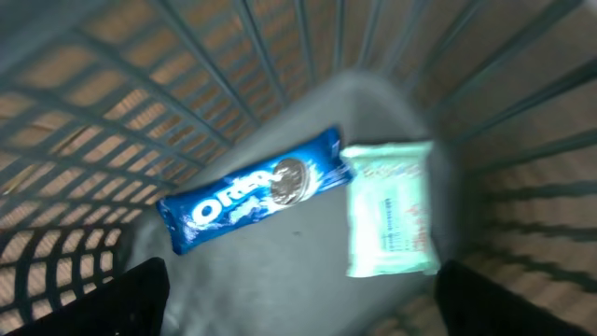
1. If I nudge the pale green packet @ 393,248 away from the blue Oreo pack, which way does it travel in the photo, left or right? Format: JSON
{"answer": "right"}
2. If the blue Oreo pack were stacked directly on top of the pale green packet @ 393,248, which way would the blue Oreo pack have to shift sideways in the image: left or right? Format: JSON
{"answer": "right"}
